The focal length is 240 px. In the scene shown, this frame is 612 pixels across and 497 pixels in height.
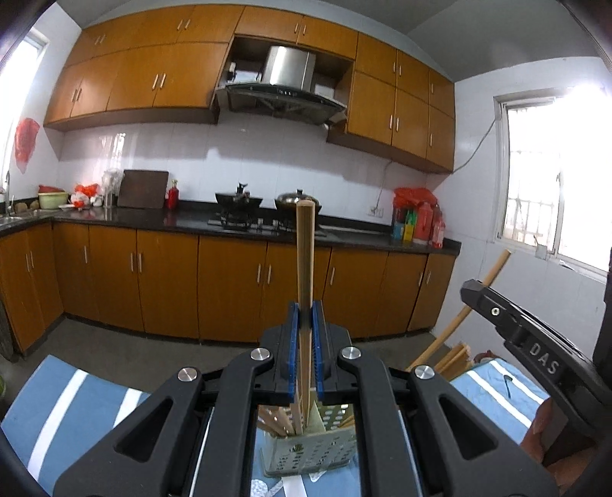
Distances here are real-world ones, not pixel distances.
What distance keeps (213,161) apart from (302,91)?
2.741 ft

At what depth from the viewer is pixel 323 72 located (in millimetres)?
1599

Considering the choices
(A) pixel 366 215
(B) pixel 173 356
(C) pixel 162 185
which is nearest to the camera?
(B) pixel 173 356

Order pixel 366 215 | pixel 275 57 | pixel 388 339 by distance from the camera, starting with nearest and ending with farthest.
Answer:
1. pixel 275 57
2. pixel 388 339
3. pixel 366 215

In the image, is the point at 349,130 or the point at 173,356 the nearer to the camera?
the point at 173,356

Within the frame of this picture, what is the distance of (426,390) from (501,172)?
206.7 centimetres

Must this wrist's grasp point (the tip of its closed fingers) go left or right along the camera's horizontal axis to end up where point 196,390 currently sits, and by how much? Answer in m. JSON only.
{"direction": "left", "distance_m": 0.032}

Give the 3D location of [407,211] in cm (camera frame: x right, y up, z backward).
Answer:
(92.3, 33.6, -197.9)

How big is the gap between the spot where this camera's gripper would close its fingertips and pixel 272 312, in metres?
1.327

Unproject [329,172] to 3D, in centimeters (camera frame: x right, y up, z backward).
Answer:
(19.8, 62.2, -186.7)

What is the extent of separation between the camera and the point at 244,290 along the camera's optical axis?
131.5 cm

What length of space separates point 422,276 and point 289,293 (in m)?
1.022

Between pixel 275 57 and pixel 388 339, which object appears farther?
pixel 388 339

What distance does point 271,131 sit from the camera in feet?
5.490

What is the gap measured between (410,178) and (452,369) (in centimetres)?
225.8

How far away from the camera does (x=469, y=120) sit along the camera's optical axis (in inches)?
59.52

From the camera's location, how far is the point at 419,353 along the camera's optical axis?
1.556 meters

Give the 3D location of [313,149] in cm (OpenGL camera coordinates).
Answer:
(7.1, 80.1, -179.4)

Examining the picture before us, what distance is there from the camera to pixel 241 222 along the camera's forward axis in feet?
4.610

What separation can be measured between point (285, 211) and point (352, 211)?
2.328ft

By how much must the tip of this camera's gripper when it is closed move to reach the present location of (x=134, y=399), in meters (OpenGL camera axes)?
(-0.294, -0.226, -0.130)

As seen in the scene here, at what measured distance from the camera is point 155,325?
1.213 meters

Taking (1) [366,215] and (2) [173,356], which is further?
(1) [366,215]

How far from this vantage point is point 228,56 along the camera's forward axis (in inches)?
45.73

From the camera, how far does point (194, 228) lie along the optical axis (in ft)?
3.821

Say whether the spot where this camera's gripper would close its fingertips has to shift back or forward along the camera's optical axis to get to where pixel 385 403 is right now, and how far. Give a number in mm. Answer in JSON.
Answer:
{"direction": "back", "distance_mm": 79}

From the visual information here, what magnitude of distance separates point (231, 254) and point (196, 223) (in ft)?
0.942
